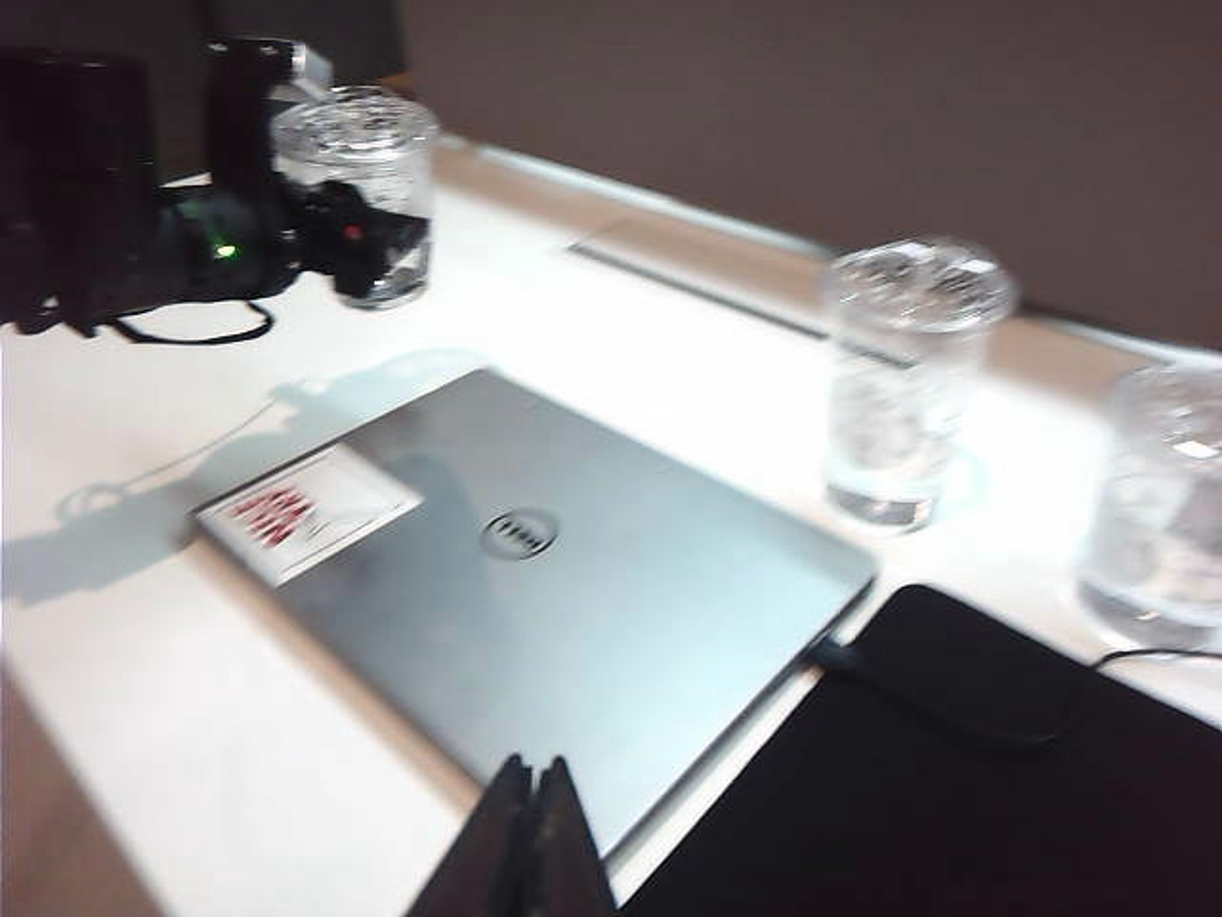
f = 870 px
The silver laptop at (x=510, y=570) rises two centimetres from the table.
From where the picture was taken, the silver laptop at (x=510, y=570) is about forty-six centimetres away.
